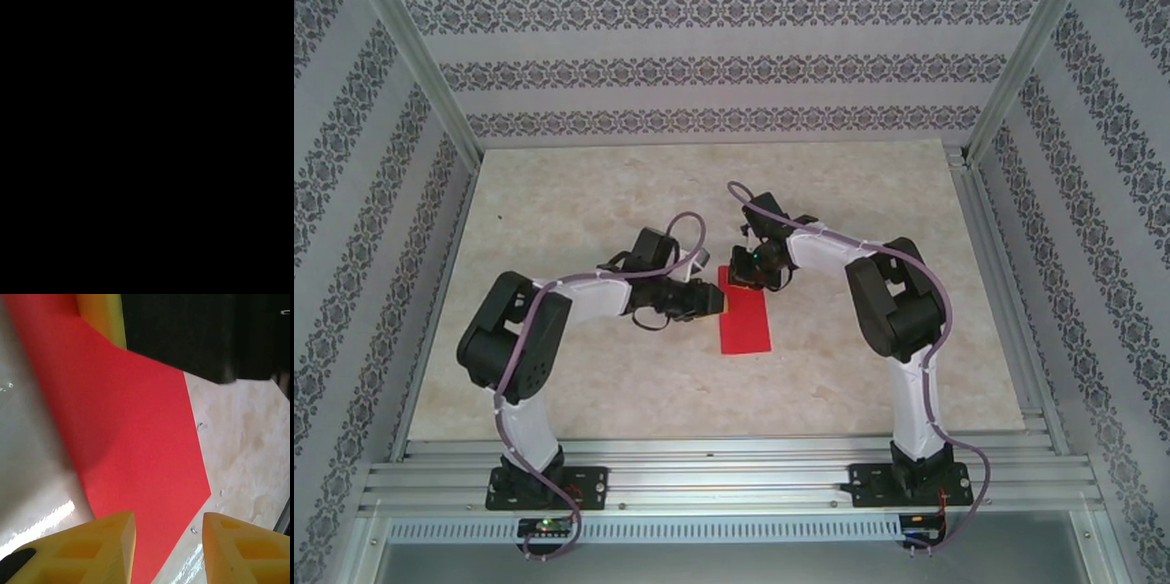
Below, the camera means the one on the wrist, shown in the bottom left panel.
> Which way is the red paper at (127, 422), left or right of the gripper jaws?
Left
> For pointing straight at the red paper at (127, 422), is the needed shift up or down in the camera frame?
Up
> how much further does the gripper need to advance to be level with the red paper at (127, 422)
53 millimetres
